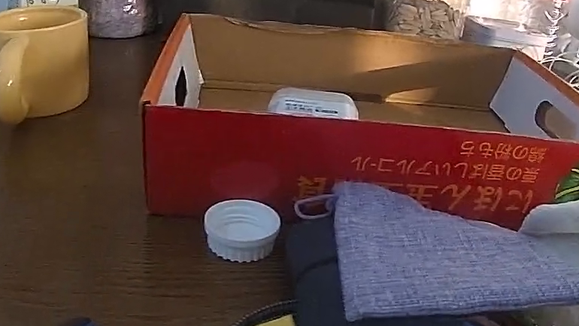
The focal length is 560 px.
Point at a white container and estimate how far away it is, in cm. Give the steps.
Position in the image: (244, 230)
Edge pixels: (205, 231), (279, 231)
Span in pixels = 279 - 205 = 74 px
True span ≈ 3.9 cm
Depth = focal length · true span / span in pixels = 560 · 3.9 / 74 = 29.5 cm
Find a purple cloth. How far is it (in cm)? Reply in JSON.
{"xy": [406, 260], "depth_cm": 22.4}
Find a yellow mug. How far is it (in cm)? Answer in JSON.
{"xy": [34, 50], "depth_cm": 40.7}
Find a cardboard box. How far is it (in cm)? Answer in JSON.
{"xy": [461, 155], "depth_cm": 31.8}
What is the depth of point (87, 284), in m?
0.274
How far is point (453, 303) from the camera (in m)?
0.190
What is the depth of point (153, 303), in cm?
26.8
